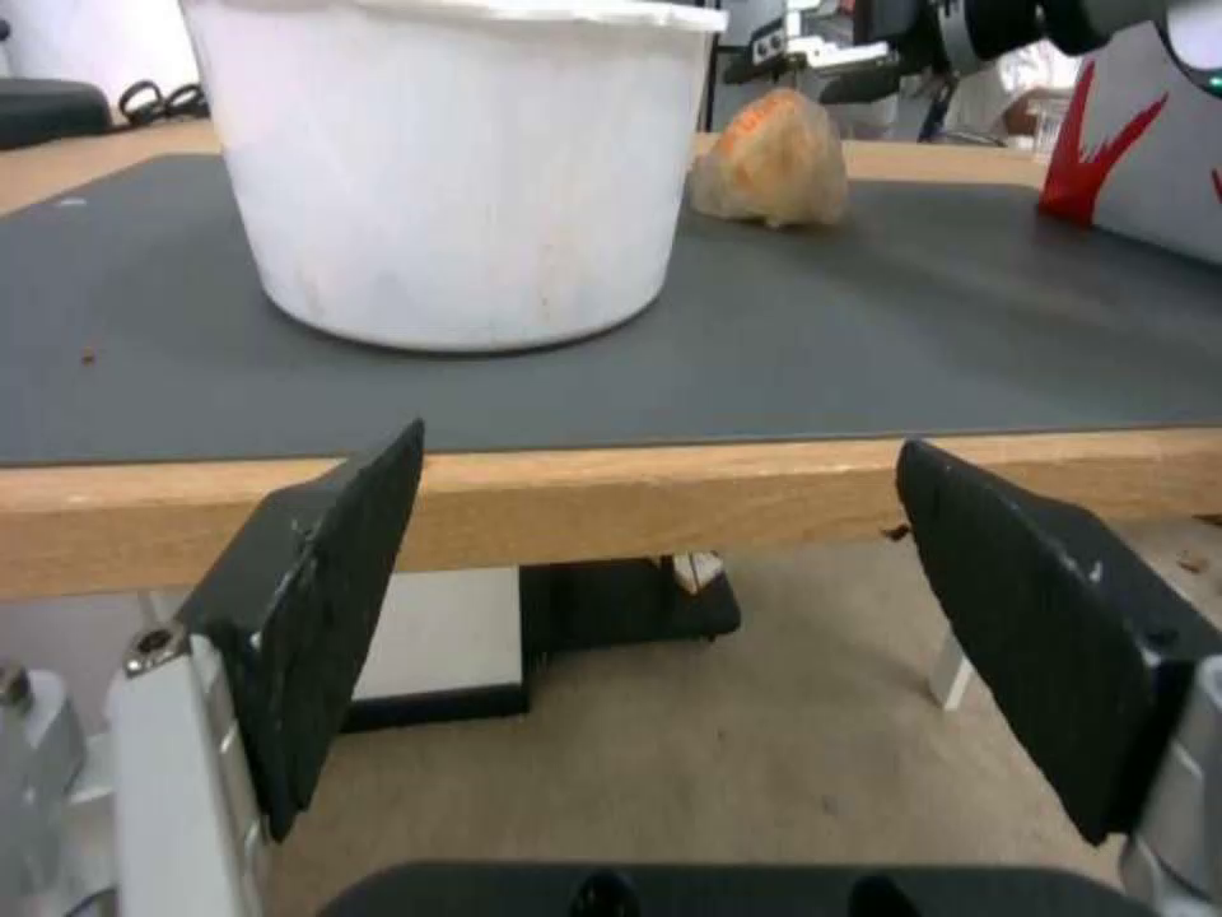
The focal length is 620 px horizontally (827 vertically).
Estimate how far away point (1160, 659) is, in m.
0.07
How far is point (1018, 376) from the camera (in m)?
0.27
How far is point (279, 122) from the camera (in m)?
0.21
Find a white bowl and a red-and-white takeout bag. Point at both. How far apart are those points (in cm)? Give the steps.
White bowl: at (460, 164), depth ≈ 20.9 cm
Red-and-white takeout bag: at (1147, 139), depth ≈ 41.0 cm
Difference in the image plane ≈ 42.0 cm
Depth difference = 41.0 − 20.9 = 20.1 cm
Straight-line distance = √(difference in the image plane² + depth difference²) = √(42.0² + 20.1²) = 46.6 cm
